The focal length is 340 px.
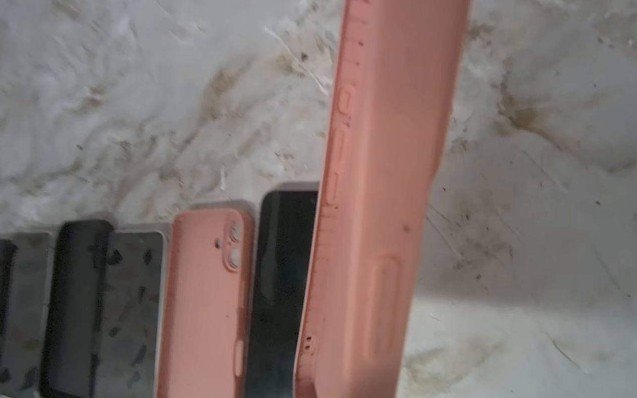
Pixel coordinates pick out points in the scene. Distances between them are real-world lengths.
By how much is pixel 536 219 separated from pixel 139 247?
294mm

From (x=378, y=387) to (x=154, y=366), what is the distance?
0.277 metres

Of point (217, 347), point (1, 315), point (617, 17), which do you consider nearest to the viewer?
point (617, 17)

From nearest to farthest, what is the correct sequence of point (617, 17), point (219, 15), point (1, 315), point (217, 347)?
point (617, 17) < point (217, 347) < point (219, 15) < point (1, 315)

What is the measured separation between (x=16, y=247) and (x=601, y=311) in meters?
0.502

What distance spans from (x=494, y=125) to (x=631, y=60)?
7.2cm

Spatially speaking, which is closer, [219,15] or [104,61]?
[219,15]

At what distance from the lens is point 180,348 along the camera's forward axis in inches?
10.50

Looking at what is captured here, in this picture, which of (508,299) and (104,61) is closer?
(508,299)

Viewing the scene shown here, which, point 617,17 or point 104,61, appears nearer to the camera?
point 617,17

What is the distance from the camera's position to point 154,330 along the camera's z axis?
283 millimetres

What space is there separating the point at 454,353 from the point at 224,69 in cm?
26.6

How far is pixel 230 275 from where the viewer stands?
0.256 metres

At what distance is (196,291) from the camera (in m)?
0.269

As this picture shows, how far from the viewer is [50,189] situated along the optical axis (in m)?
0.387

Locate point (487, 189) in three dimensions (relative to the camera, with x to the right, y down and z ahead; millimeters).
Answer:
(97, -5, 182)

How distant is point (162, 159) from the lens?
316 millimetres

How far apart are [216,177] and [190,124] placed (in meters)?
0.056

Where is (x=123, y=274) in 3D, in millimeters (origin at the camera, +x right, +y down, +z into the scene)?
(-161, 61, 304)

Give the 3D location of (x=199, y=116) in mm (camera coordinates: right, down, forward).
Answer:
(-97, -64, 303)

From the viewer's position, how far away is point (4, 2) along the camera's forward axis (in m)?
0.508

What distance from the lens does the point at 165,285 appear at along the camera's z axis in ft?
0.912

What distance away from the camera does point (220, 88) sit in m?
0.297
